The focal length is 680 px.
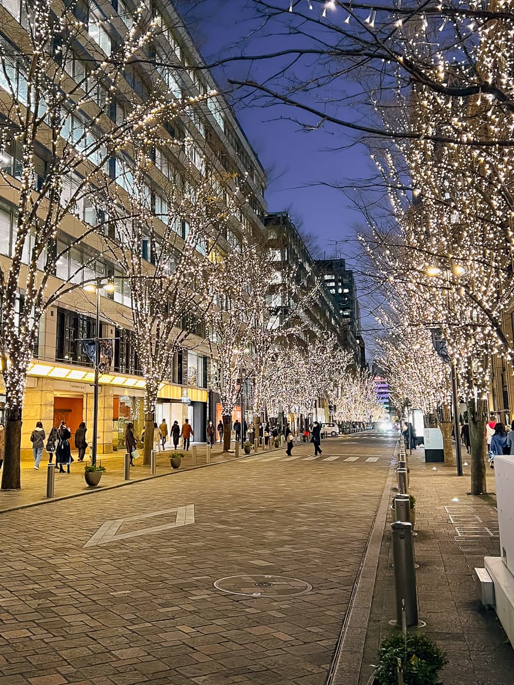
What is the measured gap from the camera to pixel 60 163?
61.2 ft

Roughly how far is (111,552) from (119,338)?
24682 mm

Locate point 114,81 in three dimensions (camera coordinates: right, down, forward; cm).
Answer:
(-382, -701, 1773)

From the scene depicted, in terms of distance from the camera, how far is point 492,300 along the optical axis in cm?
1635

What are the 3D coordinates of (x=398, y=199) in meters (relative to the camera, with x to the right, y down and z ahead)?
(3.63, -3.69, 17.42)

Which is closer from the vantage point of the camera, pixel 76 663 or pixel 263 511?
pixel 76 663

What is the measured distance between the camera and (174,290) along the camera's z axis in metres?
28.1

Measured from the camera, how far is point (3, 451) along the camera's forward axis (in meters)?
22.3

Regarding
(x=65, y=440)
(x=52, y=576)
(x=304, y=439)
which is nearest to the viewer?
(x=52, y=576)

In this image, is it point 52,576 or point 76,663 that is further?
point 52,576

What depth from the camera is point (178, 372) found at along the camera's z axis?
51.1 metres

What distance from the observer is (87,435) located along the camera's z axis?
37548 mm

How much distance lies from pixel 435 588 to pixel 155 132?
2004 cm

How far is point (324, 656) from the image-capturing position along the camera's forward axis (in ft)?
19.2

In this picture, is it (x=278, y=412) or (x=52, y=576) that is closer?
(x=52, y=576)

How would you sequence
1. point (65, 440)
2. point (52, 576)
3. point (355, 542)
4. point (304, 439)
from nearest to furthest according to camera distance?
1. point (52, 576)
2. point (355, 542)
3. point (65, 440)
4. point (304, 439)

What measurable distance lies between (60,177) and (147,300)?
1058 cm

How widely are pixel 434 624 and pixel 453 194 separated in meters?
10.2

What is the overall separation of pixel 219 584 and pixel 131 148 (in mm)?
28083

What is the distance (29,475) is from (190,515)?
488 inches

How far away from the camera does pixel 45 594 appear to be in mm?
7745

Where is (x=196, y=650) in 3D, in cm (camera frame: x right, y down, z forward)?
(-51, 259, 590)

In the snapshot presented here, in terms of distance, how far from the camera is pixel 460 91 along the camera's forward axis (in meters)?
4.80
